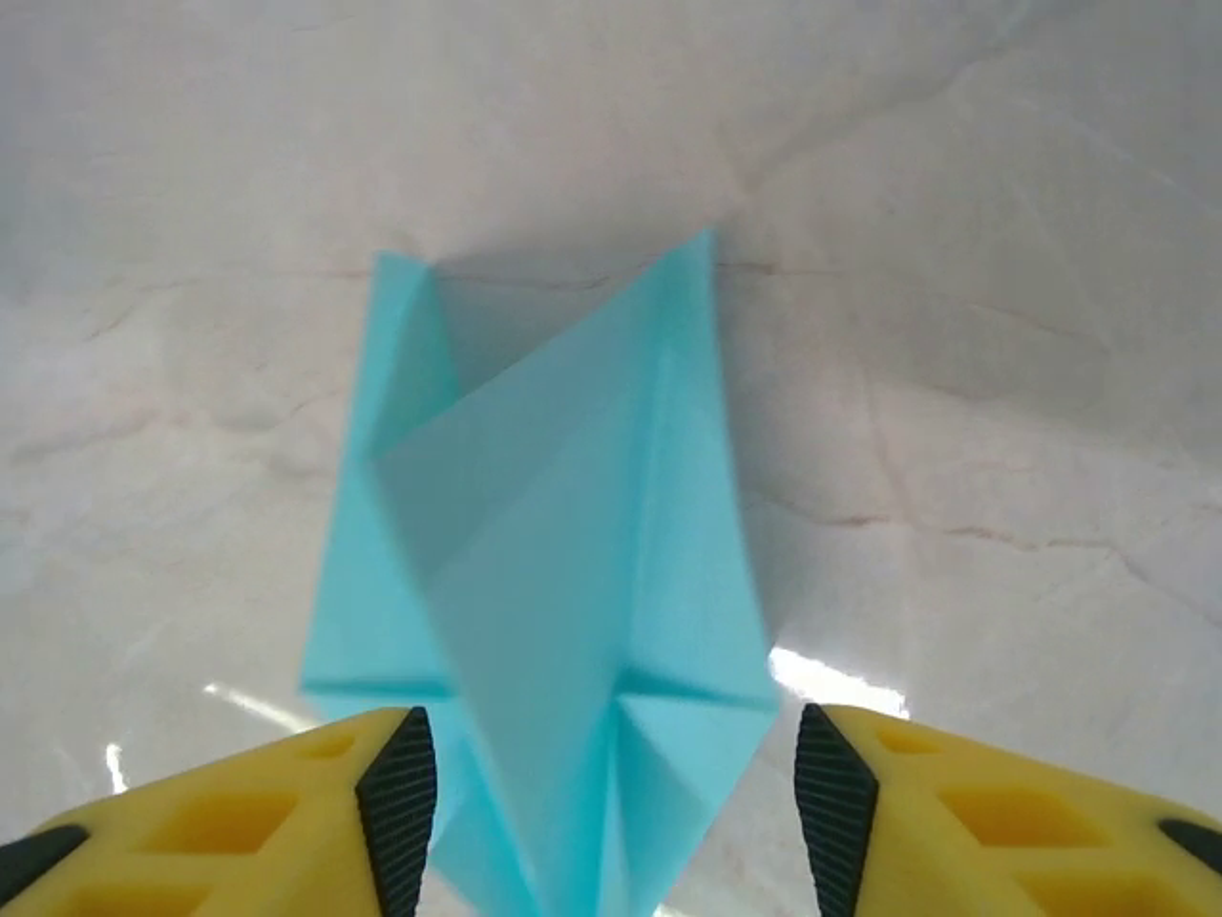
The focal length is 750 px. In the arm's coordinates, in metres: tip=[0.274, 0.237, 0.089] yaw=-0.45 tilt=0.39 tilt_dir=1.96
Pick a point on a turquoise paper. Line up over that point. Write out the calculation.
Turquoise paper: at (592, 514)
Going straight down, the gripper lands at: (712, 553)
Offset right in the image ~ -0.022 m
Offset up in the image ~ 0.011 m
Image right, in the arm's axes = (cos(yaw), sin(yaw)) = (cos(-0.45), sin(-0.45)) = (0.900, -0.435)
Image up, in the arm's axes = (-sin(yaw), cos(yaw)) = (0.435, 0.900)
Move = offset right * image right + offset up * image up = -0.022 * (0.900, -0.435) + 0.011 * (0.435, 0.900) = (-0.015, 0.019) m
New position = tip + move = (0.274, 0.237) + (-0.015, 0.019) = (0.259, 0.256) m
Distance to move = sqrt((-0.015)**2 + 0.019**2) = 0.024 m
Already lined up (within 0.02 m)? 0.024 >= 0.02, so no
